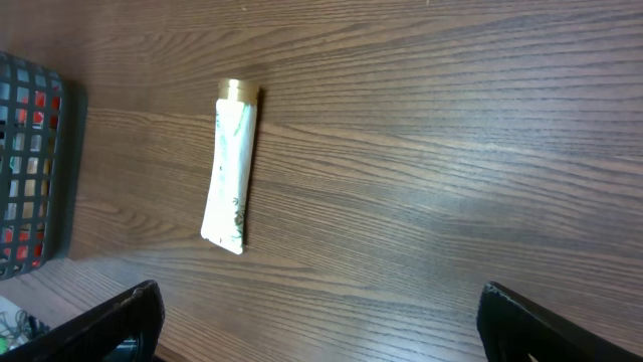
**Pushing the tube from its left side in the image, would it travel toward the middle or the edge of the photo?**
The middle

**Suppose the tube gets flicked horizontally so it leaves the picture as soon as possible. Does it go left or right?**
Left

